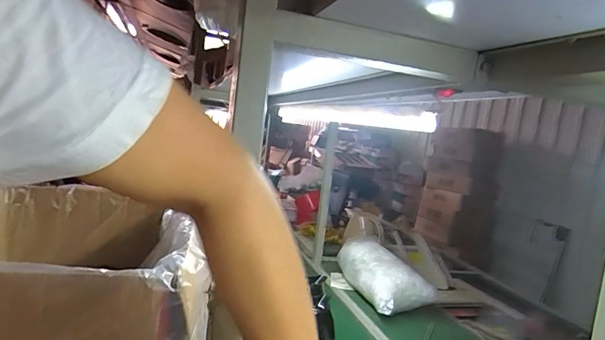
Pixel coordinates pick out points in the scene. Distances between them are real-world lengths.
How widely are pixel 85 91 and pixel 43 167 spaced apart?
5.2 centimetres

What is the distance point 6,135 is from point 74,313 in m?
0.395

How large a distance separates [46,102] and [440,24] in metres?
0.328

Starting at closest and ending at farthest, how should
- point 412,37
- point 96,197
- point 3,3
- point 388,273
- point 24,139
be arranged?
1. point 3,3
2. point 24,139
3. point 412,37
4. point 96,197
5. point 388,273

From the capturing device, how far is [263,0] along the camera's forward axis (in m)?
0.353

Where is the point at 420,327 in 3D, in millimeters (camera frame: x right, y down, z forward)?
(375, 502, 1261)

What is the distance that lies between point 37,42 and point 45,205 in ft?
3.394

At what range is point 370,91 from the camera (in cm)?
70.5

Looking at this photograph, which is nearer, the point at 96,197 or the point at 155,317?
the point at 155,317

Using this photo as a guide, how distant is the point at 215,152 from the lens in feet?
0.882

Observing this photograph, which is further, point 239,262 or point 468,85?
point 468,85

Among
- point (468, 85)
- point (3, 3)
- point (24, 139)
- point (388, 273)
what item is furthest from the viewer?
point (388, 273)

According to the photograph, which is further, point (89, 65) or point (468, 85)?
point (468, 85)

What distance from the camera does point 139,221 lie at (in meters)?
1.110

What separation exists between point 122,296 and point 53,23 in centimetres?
41.4

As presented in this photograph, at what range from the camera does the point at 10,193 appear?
3.254ft

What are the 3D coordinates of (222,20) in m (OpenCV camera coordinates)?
(-0.103, -0.191, 0.503)

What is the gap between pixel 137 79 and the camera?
222mm

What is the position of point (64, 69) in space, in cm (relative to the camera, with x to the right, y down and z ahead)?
(-11.9, -5.0, 19.6)

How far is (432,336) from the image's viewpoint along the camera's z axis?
3.897 feet

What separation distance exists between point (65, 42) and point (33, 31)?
0.014 m

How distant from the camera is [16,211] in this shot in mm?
1023

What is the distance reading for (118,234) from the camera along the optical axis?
1.105m
